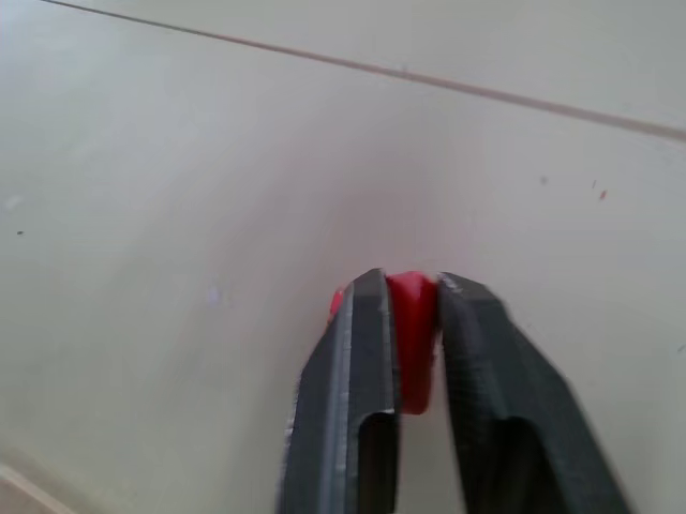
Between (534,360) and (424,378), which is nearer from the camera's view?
(534,360)

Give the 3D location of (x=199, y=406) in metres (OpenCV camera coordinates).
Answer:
(-0.034, 0.038, 0.106)

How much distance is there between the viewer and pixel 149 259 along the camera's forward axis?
0.128 metres

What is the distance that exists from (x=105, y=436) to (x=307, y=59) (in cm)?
14.4

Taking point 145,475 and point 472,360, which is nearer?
point 472,360

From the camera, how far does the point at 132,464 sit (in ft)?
0.332

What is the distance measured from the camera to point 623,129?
129 mm

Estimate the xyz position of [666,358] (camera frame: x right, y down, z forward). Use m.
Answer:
(0.074, 0.023, 0.094)

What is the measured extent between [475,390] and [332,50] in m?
0.144

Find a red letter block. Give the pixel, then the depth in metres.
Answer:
(414,331), 0.090 metres

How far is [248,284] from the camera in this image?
4.71 inches

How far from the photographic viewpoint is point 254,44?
174 millimetres

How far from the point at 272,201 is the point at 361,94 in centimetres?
5.4

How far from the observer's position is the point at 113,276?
0.127m

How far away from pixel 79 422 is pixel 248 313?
0.167ft

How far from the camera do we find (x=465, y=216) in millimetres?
119

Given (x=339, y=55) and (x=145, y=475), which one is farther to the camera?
(x=339, y=55)

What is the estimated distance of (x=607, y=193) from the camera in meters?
0.119
